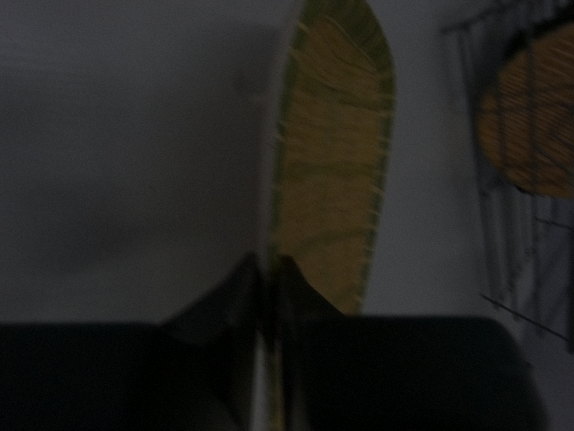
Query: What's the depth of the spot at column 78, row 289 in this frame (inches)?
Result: 6.5 inches.
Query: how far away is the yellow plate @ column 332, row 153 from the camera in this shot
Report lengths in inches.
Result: 8.5 inches.
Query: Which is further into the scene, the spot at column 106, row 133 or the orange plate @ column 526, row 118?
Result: The orange plate @ column 526, row 118.
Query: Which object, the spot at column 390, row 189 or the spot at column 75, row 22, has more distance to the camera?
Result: The spot at column 390, row 189.
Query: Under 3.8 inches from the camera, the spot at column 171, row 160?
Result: No.
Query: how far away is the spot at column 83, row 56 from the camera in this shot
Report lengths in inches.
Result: 5.8 inches.
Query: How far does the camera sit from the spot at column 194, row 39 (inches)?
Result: 6.8 inches.
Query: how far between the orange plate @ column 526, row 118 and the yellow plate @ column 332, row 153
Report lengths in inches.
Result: 8.6 inches.
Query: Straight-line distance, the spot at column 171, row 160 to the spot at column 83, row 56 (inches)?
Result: 2.3 inches.
